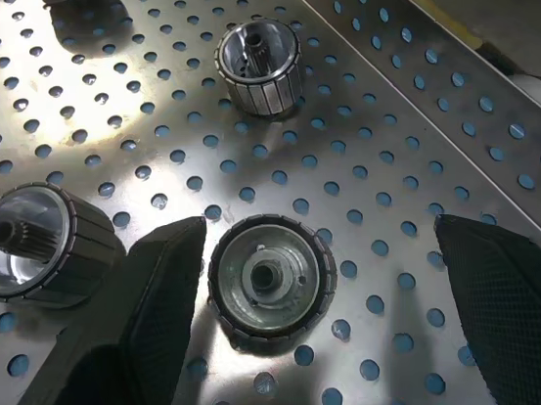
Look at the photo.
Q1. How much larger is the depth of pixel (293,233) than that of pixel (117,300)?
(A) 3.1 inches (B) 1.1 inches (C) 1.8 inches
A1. C

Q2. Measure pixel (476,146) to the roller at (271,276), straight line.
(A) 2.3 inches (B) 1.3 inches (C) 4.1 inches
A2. C

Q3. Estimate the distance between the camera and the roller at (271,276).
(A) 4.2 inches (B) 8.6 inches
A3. A

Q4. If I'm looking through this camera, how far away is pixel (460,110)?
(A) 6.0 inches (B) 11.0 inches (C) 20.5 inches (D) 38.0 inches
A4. A

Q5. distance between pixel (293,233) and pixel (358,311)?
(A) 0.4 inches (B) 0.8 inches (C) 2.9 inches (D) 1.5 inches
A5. D

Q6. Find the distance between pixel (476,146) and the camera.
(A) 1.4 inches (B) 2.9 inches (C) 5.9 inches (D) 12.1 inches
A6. C

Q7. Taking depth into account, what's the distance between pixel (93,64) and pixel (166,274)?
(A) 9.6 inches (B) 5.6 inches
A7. B

